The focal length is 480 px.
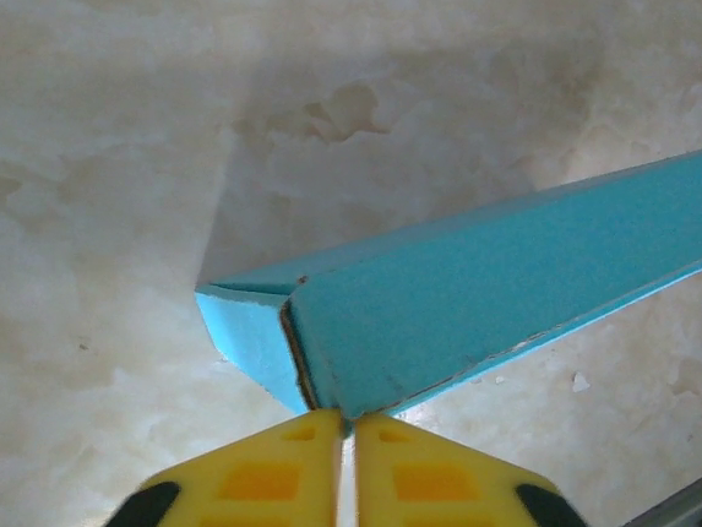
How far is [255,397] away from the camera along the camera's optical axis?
0.21 m

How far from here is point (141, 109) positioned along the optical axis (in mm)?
197

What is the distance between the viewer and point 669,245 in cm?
12.9

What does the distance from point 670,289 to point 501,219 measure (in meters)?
0.29

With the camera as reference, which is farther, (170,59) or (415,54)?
(415,54)

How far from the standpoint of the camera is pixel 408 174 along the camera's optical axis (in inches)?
9.85

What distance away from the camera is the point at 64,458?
0.602 feet

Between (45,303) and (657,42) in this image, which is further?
(657,42)

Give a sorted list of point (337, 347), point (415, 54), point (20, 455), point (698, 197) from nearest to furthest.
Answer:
point (337, 347)
point (698, 197)
point (20, 455)
point (415, 54)

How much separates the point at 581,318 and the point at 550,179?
0.662 ft

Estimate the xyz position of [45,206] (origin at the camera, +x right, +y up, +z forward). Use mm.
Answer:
(-118, 22, 182)

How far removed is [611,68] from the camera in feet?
1.04

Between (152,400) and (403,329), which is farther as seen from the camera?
(152,400)

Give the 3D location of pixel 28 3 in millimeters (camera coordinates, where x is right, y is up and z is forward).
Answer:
(-124, 100, 180)

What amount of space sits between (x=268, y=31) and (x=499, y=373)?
8.46 inches

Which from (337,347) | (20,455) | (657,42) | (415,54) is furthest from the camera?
(657,42)

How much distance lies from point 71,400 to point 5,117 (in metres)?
0.11

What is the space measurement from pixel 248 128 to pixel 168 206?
0.05 m

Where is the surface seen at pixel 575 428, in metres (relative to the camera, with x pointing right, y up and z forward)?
(0.137, -0.101, 0.297)

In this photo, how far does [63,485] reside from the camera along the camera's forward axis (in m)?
0.18

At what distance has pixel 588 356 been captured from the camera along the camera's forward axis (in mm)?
303

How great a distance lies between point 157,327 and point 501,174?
199 millimetres

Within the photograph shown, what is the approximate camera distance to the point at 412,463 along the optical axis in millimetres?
71
